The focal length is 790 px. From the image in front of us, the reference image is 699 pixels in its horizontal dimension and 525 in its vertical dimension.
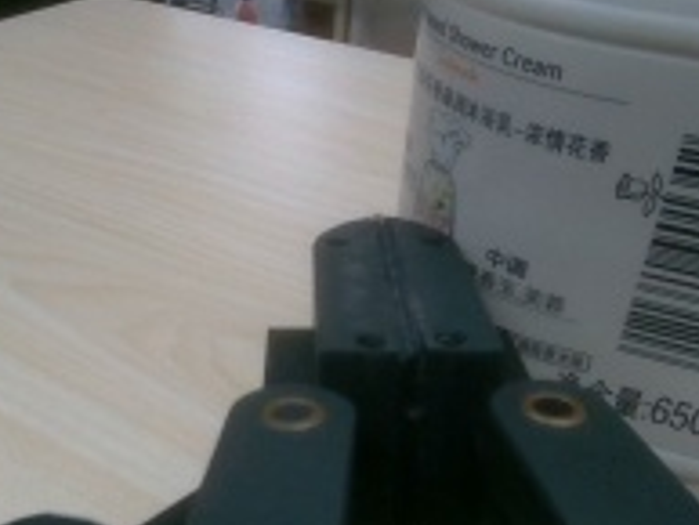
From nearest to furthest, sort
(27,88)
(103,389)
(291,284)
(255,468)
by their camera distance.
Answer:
(255,468), (103,389), (291,284), (27,88)

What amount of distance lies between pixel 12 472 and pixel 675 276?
20.8 cm

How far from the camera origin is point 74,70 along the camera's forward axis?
0.51 m

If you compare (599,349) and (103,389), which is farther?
(103,389)

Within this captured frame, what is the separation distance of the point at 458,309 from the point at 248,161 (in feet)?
1.14

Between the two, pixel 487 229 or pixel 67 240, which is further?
pixel 67 240

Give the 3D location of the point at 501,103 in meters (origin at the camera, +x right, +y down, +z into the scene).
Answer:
(0.017, -0.018, 0.090)

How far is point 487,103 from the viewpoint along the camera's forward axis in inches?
3.60

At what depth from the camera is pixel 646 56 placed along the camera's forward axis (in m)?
0.08

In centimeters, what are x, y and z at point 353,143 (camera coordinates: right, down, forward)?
(0.2, -6.9, 45.5)

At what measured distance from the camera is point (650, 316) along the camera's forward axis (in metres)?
0.09

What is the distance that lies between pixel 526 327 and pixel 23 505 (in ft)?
0.59

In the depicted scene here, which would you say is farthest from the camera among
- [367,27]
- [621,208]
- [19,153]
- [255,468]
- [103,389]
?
[367,27]

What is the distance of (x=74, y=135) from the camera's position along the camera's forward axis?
433 millimetres

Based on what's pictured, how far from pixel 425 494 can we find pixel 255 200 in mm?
314

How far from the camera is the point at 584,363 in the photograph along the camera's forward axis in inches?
3.88

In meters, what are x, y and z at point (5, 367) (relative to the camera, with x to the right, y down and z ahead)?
(-0.121, 0.037, 0.272)

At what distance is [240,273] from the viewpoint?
33.4 cm

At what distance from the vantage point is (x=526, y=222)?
0.09 metres

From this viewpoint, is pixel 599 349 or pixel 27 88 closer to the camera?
pixel 599 349

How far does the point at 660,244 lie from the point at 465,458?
3.2cm

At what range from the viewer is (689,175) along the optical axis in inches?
3.37
